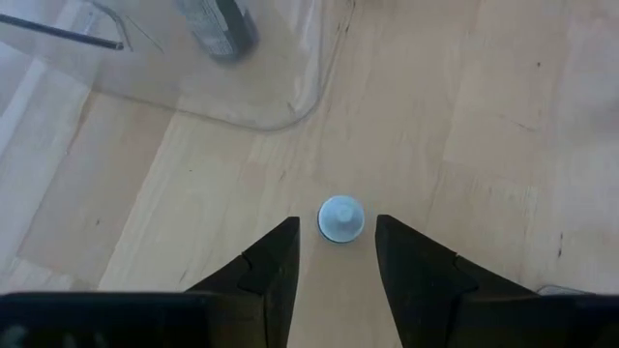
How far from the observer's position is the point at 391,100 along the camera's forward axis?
16.1 cm

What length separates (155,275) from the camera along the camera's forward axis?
14.9cm

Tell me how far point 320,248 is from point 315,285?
0.017 m

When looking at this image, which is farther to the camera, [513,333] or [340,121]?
[340,121]

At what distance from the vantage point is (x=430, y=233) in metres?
0.145

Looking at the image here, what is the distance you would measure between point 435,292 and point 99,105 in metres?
0.190

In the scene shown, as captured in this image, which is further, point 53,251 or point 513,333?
point 53,251

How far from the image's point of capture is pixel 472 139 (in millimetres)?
154

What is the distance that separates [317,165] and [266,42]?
3.05 inches

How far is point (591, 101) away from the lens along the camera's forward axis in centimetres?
15.4

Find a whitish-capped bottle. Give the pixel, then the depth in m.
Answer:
[340,217], 0.141 m

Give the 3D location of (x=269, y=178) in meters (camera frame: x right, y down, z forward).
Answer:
(-0.021, 0.000, 0.156)

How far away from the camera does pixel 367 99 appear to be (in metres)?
0.162

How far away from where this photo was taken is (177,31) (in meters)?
0.179

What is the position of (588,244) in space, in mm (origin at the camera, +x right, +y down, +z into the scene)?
(125, 30, 140)

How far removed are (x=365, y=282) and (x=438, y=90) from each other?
103 millimetres

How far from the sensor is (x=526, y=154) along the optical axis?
15.0 centimetres
